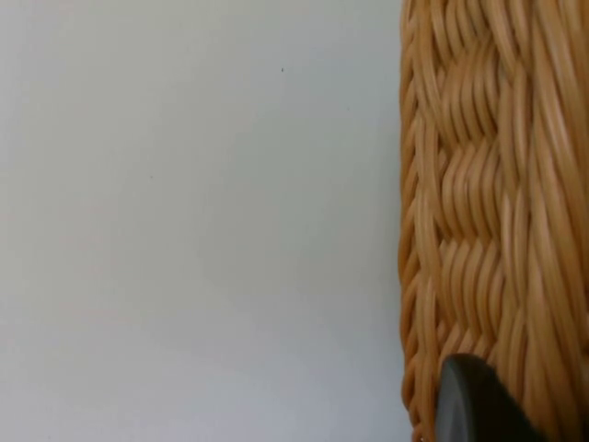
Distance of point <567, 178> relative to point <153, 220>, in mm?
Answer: 158 mm
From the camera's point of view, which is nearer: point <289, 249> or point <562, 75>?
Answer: Point <562, 75>
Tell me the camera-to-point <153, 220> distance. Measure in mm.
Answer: 219 mm
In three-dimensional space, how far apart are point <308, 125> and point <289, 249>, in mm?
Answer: 55 mm
